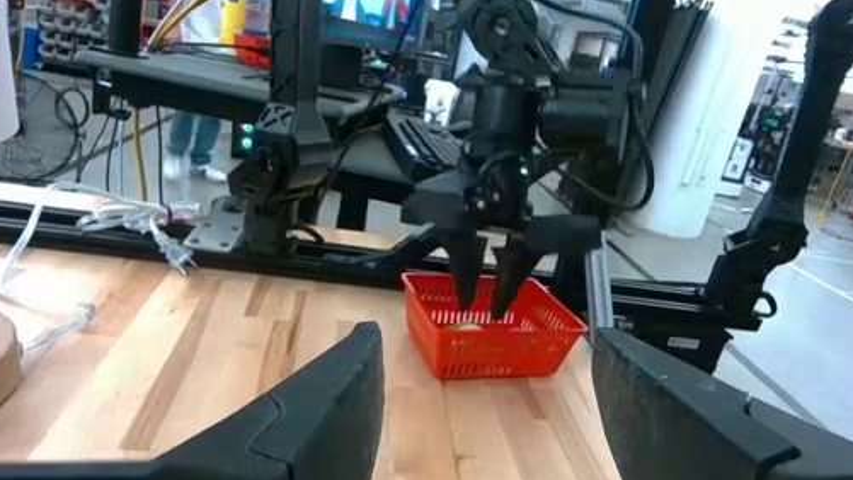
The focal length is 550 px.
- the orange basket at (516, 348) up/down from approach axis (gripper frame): down: 19 centimeters
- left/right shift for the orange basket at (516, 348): right: 6 centimeters
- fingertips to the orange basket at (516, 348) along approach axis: 34 centimeters
